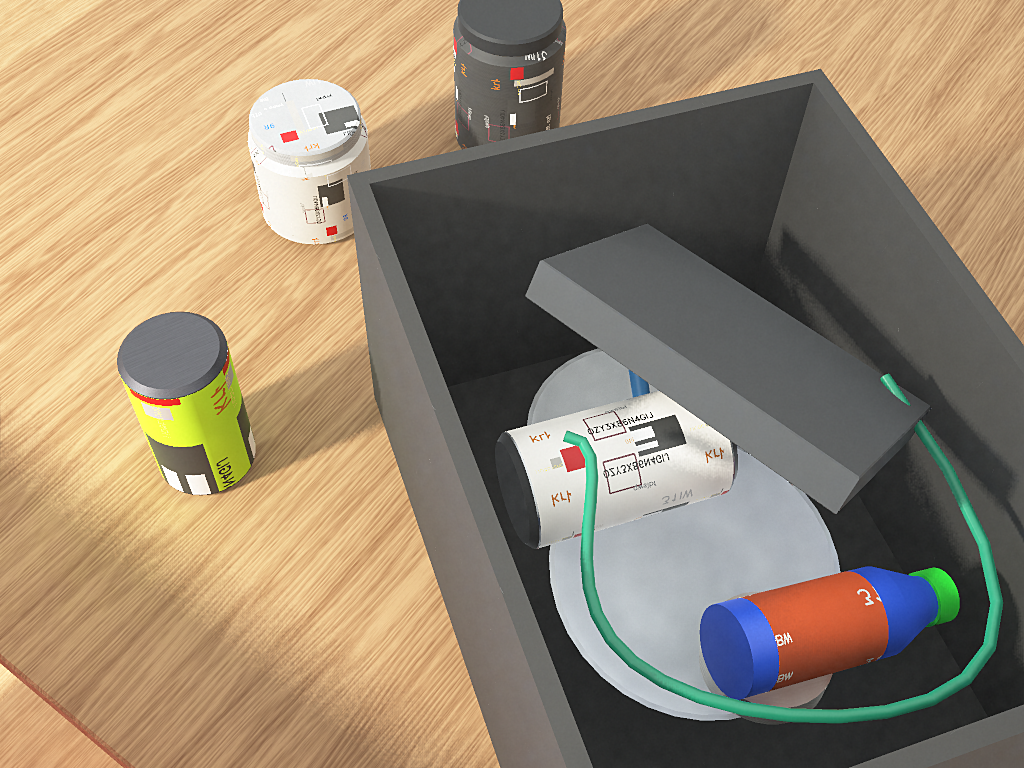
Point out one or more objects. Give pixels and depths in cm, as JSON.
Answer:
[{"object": "jar", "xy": [307, 158], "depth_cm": 86.4}]

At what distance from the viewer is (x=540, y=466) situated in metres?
0.63

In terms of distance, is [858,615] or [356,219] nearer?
[858,615]

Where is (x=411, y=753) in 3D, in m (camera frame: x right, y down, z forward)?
(-0.059, 0.219, 0.712)

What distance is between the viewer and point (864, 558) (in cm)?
79.0

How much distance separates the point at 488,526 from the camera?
552mm

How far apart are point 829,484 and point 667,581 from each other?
0.16 meters

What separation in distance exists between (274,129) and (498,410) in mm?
262

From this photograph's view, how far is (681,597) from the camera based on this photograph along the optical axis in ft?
2.35

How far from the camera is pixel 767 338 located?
0.67 m

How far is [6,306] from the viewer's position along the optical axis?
2.948ft

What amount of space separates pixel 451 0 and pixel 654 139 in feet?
1.53

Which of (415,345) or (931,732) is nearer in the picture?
(415,345)

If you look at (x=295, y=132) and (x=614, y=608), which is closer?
(x=614, y=608)

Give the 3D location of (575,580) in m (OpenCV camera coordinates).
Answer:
(0.037, 0.114, 0.696)

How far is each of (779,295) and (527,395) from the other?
0.19 m

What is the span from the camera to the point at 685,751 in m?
0.71

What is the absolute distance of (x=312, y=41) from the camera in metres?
1.08
